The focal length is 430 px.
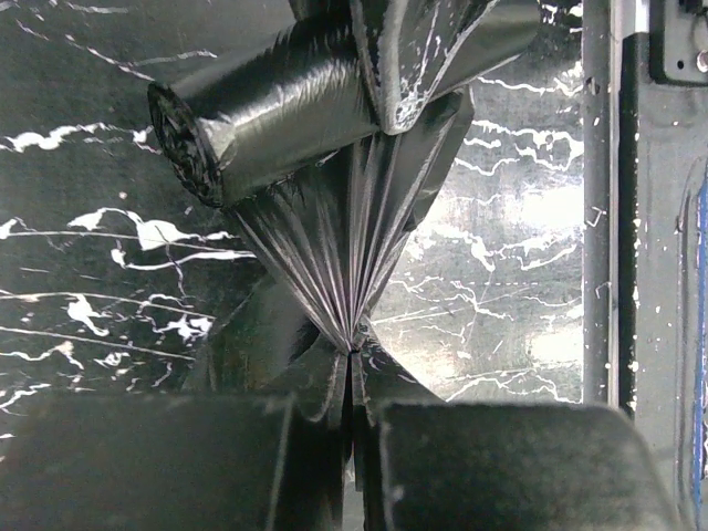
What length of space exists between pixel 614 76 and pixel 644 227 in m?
0.106

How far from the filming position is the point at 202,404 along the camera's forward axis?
0.124 ft

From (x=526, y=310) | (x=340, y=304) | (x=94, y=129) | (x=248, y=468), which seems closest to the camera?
(x=248, y=468)

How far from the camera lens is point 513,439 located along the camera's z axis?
3.6cm

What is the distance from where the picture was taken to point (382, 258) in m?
0.134

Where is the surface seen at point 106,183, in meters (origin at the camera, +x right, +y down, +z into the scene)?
(-0.115, -0.040, 0.197)

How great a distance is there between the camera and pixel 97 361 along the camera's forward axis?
200 mm

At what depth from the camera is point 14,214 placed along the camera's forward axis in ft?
0.614

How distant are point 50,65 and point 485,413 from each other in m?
0.233

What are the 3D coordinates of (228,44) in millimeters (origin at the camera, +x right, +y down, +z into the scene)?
(-62, -110, 209)

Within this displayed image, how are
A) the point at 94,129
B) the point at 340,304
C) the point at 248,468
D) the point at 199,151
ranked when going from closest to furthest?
the point at 248,468 → the point at 199,151 → the point at 340,304 → the point at 94,129

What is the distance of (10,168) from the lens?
0.186 meters

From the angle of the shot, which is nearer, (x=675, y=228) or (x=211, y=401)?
(x=211, y=401)

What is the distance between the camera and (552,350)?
0.911 ft

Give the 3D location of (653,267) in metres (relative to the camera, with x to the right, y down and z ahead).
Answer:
(0.207, -0.002, 0.297)

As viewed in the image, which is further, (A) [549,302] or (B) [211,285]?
(A) [549,302]

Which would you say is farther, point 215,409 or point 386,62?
point 386,62

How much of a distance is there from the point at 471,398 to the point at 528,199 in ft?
0.417

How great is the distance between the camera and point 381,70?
0.093 metres

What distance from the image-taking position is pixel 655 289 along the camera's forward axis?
0.981 ft

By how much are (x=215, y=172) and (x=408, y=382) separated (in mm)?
57

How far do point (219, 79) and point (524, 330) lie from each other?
24.1cm

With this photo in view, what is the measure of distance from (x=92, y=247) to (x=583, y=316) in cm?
28.9
